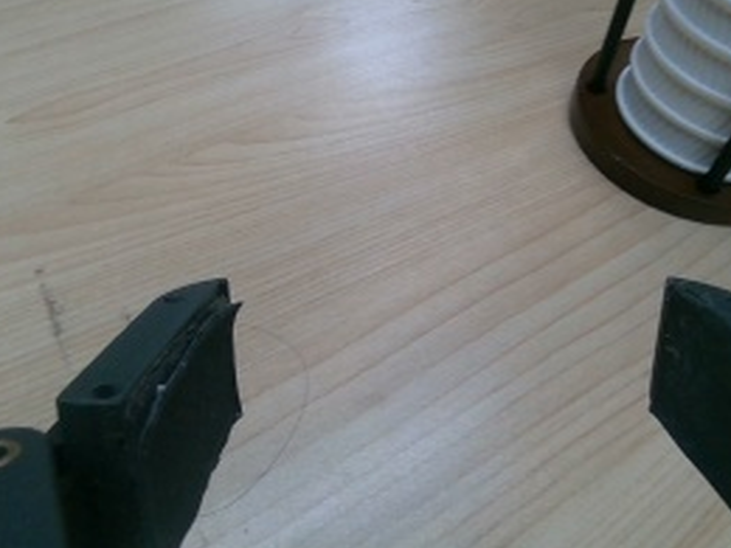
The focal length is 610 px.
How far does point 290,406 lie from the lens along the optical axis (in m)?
0.181

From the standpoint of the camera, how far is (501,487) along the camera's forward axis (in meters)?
0.169

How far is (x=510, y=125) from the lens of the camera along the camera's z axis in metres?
0.258

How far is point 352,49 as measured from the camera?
284 mm

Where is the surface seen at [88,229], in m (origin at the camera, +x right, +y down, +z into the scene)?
(-0.098, -0.016, 0.217)

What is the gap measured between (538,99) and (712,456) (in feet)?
0.697

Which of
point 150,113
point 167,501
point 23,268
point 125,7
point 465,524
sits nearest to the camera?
point 167,501

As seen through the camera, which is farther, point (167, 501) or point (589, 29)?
point (589, 29)

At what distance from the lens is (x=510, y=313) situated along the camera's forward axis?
0.203 metres

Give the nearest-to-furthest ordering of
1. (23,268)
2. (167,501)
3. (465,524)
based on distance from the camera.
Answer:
(167,501) → (465,524) → (23,268)

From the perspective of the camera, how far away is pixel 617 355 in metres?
0.195

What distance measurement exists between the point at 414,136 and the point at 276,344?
109 mm

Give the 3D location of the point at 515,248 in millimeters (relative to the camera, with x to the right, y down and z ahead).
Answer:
(54, -9, 219)

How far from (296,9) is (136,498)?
0.917ft

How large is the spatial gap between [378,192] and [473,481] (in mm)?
112

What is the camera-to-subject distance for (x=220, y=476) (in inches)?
6.63

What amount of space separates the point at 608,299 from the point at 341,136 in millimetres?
121

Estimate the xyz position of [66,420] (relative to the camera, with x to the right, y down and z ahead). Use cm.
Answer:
(-3.3, 1.6, 6.7)

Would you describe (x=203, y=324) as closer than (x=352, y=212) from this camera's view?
Yes

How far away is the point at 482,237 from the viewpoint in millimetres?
221

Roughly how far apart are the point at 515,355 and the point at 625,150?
0.100 meters

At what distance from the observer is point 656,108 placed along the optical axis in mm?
224

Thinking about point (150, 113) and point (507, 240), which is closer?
point (507, 240)
